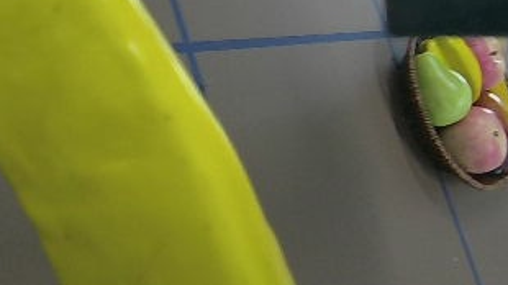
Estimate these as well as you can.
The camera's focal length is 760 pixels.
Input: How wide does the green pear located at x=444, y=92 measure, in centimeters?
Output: 5.7 cm
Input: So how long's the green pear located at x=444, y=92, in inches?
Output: 3.6 in
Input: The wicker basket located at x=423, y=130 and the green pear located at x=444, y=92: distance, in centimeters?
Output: 5.5 cm
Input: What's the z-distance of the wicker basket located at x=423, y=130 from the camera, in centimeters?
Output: 94.3 cm
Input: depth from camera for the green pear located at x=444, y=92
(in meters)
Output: 0.923 m
